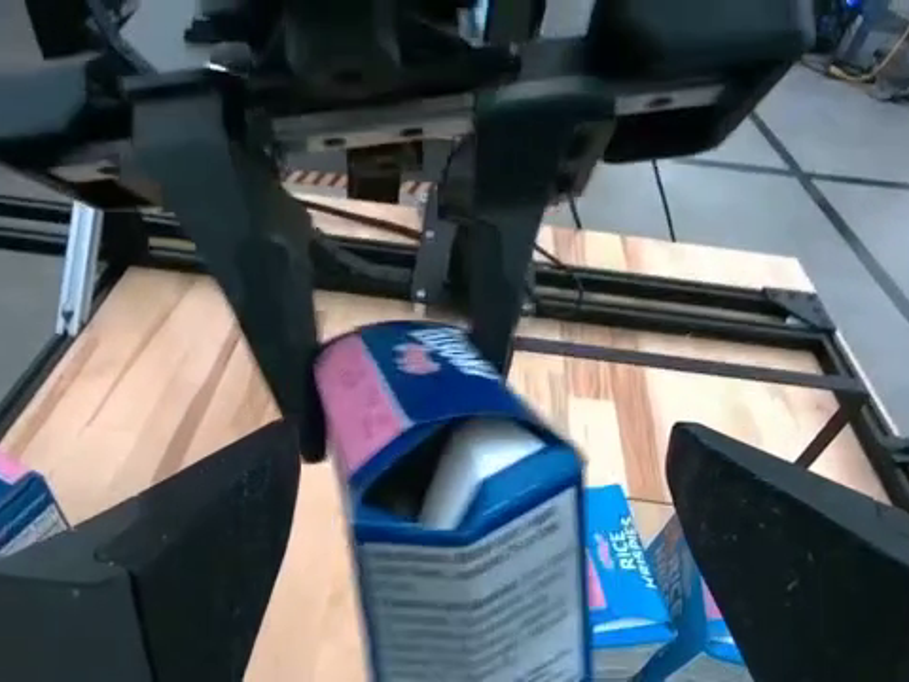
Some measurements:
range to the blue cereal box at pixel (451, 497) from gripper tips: 0.02 m
